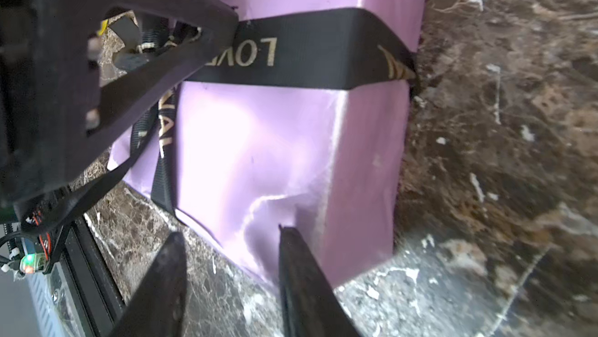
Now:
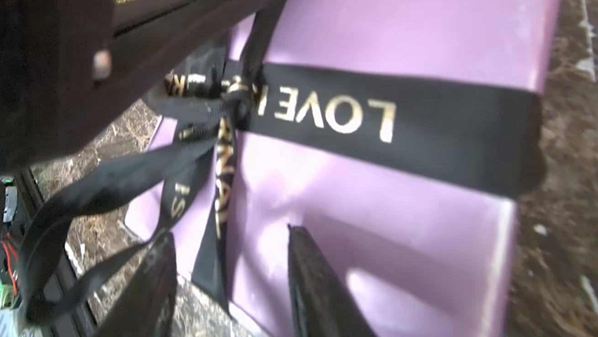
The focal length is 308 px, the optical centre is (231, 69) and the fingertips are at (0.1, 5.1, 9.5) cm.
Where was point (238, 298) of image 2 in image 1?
[182, 205]
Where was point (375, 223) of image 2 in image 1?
[265, 127]
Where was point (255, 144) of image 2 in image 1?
[190, 89]
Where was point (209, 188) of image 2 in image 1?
[158, 126]
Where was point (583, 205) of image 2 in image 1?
[472, 115]
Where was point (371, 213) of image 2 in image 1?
[262, 121]
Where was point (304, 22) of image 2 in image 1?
out of view
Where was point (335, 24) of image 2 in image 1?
out of view
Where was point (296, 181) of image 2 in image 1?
[218, 109]
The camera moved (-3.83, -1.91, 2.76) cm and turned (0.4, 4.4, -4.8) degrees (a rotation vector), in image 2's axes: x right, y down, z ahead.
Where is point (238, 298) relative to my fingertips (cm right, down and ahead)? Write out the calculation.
Match in image 1: (182, 205)
Lens distortion: small
Corrected for the turn = (182, 205) rotated by (-0.4, -4.4, 4.8) degrees = (146, 204)
Parallax in y = 204 - 298 = -94 px
Pixels from centre = 204 - 69 = 135 px
Depth = (focal length * move down - pixels from centre * move ahead) / parallax = (308 * (-1.91) - 135 * 2.76) / (-94) = (-588.28 - 372.6) / (-94) = -960.88 / (-94) = 10.2 cm
Right of the camera: about 0.2 cm
Down from the camera: about 7.1 cm
From the fingertips = (right, down, depth) - fingertips = (0.2, 7.1, 10.2) - (0.1, 5.1, 9.5) = (0.1, 2.0, 0.7) cm
Between the fingers? no
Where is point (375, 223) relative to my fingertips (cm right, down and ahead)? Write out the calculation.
Match in image 1: (265, 127)
Lens distortion: small
Corrected for the turn = (265, 127) rotated by (-0.4, -4.4, 4.8) degrees = (236, 131)
Parallax in x = 236 - 375 = -139 px
Pixels from centre = 236 - 231 = 5 px
Depth = (focal length * move right - pixels from centre * move ahead) / parallax = (308 * (-3.83) - 5 * 2.76) / (-139) = (-1179.64 - 13.8) / (-139) = -1193.44 / (-139) = 8.6 cm
Right of the camera: about 4.0 cm
Down from the camera: about 4.0 cm
From the fingertips = (right, down, depth) - fingertips = (4.0, 4.0, 8.6) - (0.1, 5.1, 9.5) = (3.9, -1.1, -0.9) cm
Between the fingers? maybe
